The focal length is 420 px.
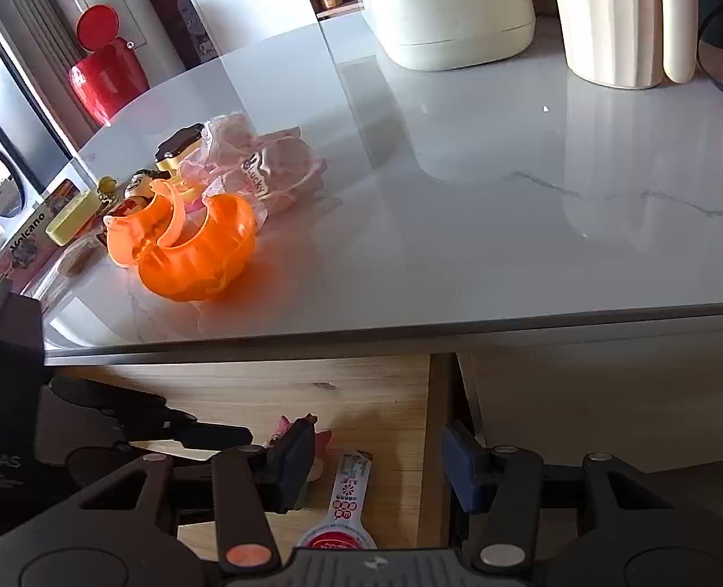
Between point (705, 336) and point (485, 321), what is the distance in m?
0.10

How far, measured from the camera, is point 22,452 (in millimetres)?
134

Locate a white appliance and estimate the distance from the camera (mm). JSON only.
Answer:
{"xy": [446, 0], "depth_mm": 247}

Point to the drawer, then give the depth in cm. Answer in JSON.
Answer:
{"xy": [255, 392], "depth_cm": 35.4}

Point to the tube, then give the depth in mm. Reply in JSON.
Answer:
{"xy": [348, 500], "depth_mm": 277}

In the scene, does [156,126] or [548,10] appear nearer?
[548,10]

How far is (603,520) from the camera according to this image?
0.186 feet

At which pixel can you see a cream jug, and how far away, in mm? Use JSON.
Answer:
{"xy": [620, 7], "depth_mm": 182}

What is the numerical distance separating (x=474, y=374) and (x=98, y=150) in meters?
0.61

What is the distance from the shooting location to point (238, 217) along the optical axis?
196mm

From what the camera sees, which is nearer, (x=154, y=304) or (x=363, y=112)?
(x=154, y=304)

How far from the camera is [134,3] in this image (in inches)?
49.85

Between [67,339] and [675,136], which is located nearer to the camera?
[675,136]

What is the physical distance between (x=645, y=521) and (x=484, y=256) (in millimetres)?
128

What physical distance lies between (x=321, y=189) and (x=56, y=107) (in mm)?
1720

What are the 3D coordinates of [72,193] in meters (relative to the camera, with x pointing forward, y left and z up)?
(0.348, 0.282, 0.104)

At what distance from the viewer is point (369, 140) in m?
0.26

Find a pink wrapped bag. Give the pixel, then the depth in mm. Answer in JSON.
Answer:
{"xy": [262, 168], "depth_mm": 220}

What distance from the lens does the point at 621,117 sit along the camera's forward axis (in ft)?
0.68

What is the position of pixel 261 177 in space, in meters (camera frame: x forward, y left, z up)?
(0.218, 0.052, 0.061)

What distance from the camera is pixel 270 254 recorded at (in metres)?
0.21

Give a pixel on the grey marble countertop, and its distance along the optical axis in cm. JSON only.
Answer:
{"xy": [487, 197], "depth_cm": 19.2}

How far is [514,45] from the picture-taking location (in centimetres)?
27.7
